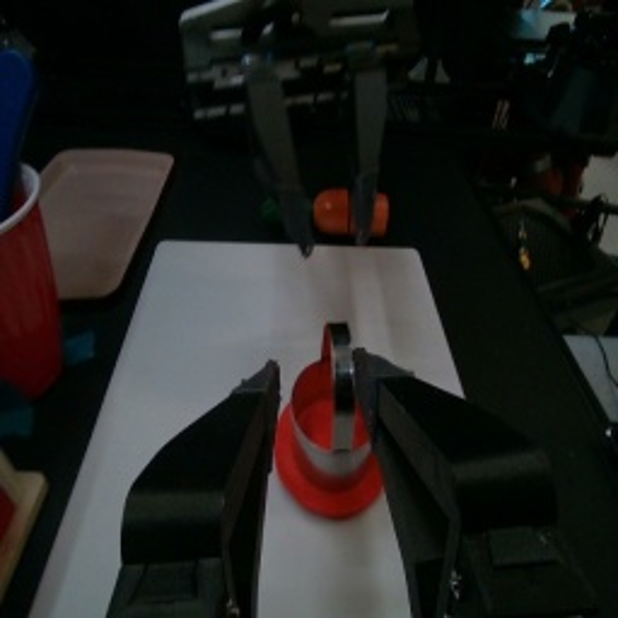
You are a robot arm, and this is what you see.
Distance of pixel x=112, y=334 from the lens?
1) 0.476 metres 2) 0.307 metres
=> 2
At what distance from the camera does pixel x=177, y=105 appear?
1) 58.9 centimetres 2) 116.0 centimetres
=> 1
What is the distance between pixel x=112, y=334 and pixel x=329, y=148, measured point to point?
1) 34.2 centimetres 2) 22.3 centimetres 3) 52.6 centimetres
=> 1
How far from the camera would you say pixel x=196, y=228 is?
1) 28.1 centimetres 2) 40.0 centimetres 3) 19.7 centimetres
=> 2
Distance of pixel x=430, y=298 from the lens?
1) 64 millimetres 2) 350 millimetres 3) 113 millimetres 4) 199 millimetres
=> 2
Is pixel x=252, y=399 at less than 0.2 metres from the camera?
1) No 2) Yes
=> 2
